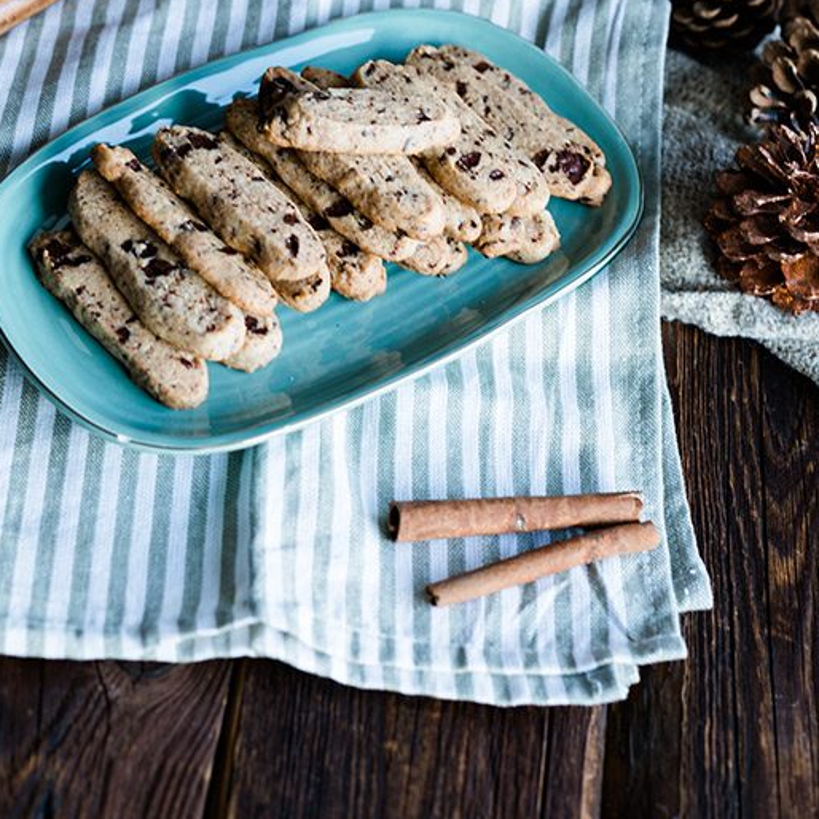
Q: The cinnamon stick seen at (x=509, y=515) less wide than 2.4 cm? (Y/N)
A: Y.
